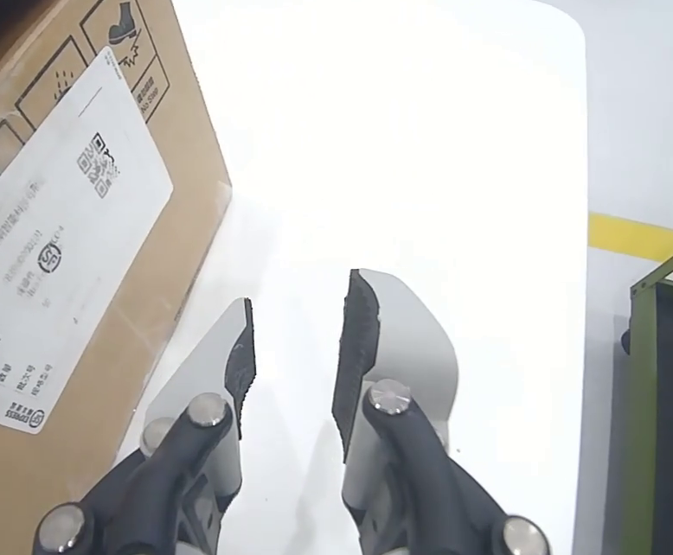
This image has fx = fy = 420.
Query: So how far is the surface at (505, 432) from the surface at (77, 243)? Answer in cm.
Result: 22.1 centimetres.
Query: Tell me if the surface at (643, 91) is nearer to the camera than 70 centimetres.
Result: No.
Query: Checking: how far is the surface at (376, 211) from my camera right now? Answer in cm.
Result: 28.6 centimetres.
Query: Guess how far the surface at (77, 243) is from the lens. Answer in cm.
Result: 15.8 centimetres.
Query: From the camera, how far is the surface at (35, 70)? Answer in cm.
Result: 12.3 centimetres.
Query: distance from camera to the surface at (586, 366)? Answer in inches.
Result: 33.8 inches.
